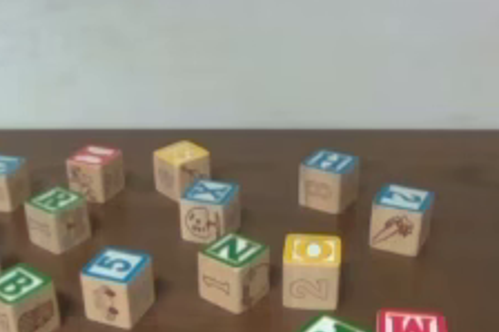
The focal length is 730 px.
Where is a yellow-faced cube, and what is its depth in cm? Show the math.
Position in the image: (315, 250)
Edges: (284, 271), (339, 271)
Size in the image = 339 - 284 = 55 px
True size ≈ 2.9 cm
Distance = focal length · true size / size in the image = 730 · 2.9 / 55 = 38.5 cm
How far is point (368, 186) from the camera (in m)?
0.513
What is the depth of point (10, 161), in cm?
52.1
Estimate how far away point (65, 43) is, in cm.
61.0
